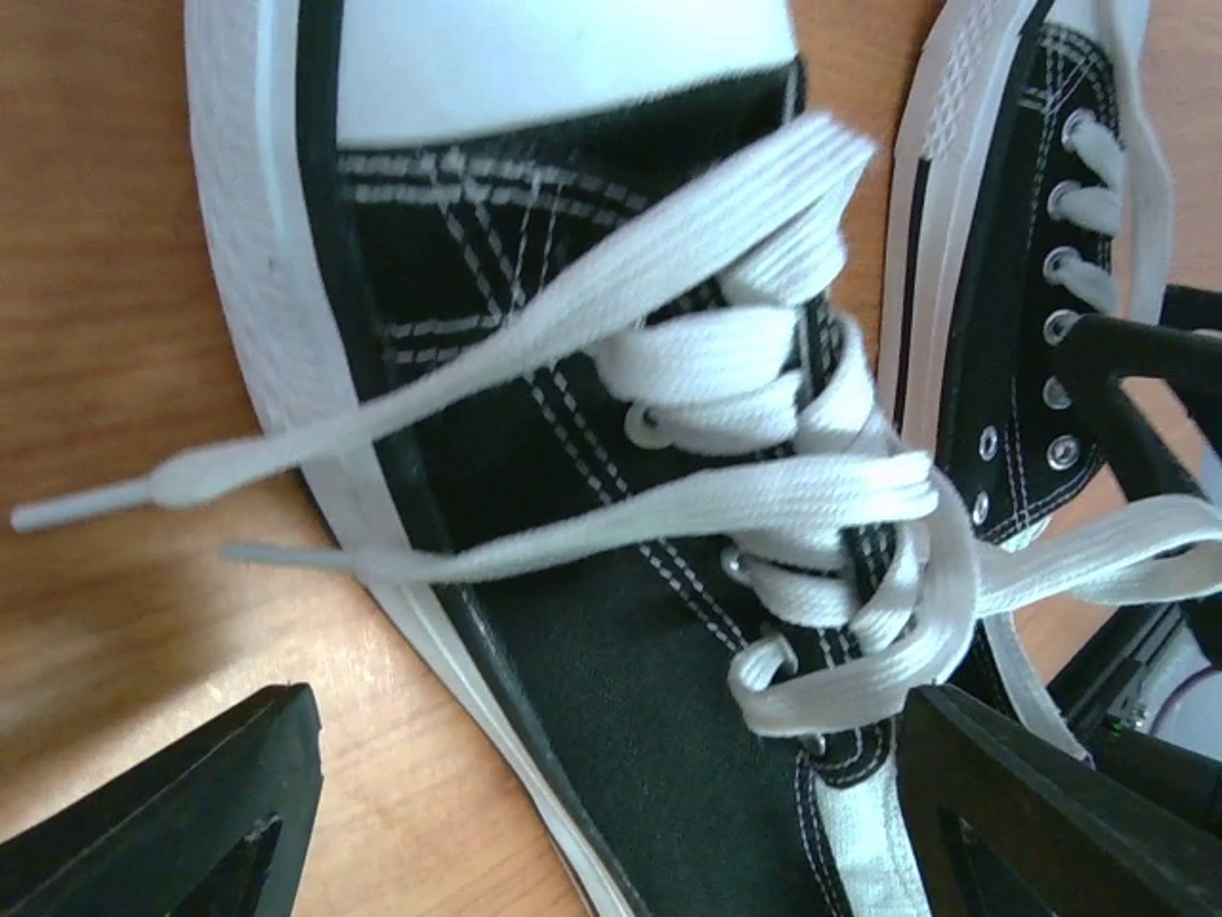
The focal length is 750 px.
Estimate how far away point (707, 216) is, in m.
0.086
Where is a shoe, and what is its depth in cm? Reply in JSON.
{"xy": [1024, 128], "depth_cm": 18.4}
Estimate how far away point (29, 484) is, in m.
0.087
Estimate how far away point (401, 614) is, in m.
0.109
